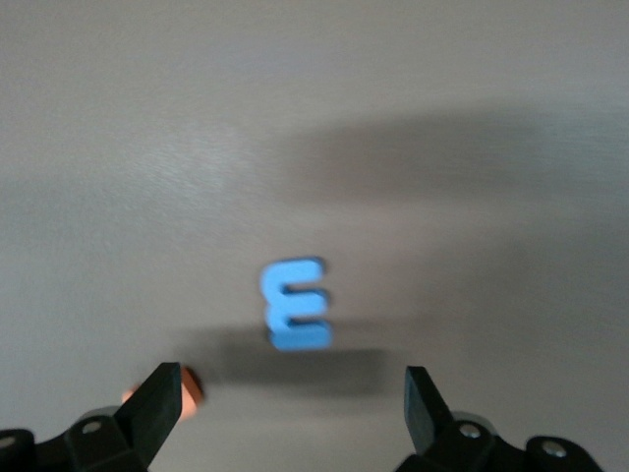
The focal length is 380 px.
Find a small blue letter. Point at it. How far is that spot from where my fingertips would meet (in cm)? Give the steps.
Where the fingertips would meet: pixel (293, 384), depth ≈ 16.4 cm
Small blue letter: pixel (291, 334), depth ≈ 16.2 cm
Ahead = object depth − fingertip depth = 16.2 − 16.4 = -0.2 cm
Right of the fingertips ≈ -0.1 cm
Down from the fingertips ≈ -2.2 cm
Distance = √(ahead² + right² + down²) = √((-0.2)² + (-0.1)² + (-2.2)²) = 2.2 cm
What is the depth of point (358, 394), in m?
0.17
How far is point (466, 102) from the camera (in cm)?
14.6
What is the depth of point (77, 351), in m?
0.18
